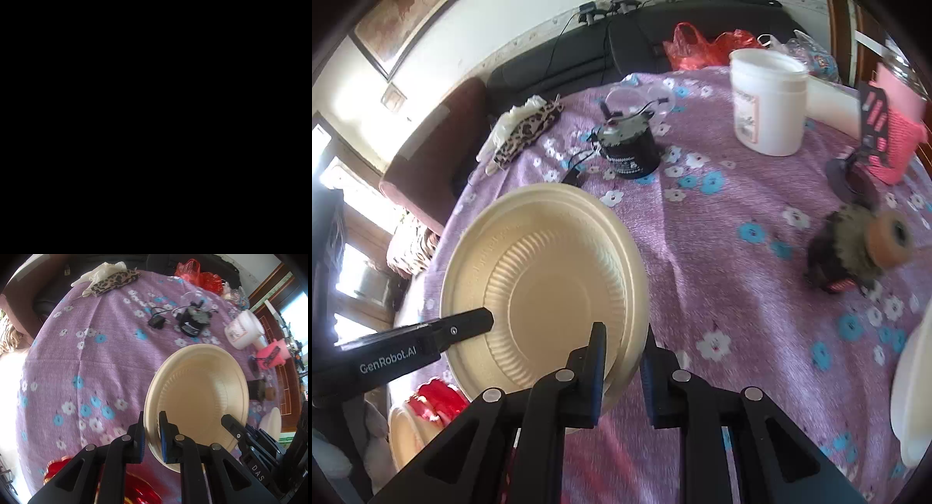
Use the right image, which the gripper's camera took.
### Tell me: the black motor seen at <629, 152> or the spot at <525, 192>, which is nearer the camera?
spot at <525, 192>

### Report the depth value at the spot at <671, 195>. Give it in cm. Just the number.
22.3

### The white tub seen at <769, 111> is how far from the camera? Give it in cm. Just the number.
15.6

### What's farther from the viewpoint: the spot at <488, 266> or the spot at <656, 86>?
spot at <656, 86>

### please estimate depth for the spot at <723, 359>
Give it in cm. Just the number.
15.3

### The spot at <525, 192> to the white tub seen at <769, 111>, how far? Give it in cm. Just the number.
22.6

